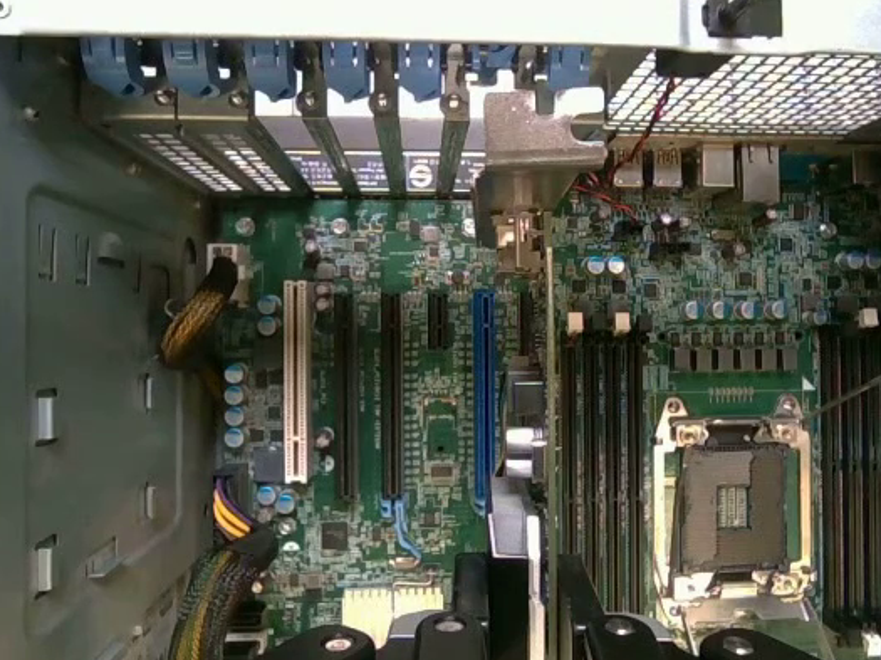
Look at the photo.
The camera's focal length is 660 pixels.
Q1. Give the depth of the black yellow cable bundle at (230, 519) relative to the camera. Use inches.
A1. About 9.9 inches.

